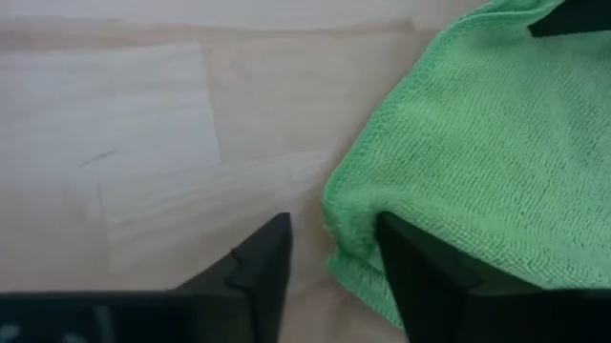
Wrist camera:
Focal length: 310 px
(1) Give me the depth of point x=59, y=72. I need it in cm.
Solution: I'd say 10.0 centimeters.
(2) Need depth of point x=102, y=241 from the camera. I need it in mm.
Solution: 96 millimeters from the camera.
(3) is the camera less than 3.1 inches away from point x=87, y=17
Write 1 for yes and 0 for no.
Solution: 0
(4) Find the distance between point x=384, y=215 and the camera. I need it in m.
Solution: 0.103 meters, roughly.
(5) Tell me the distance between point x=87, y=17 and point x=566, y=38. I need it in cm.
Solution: That's roughly 20.7 centimeters.
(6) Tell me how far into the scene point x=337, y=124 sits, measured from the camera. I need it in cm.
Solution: I'd say 12.1 centimeters.
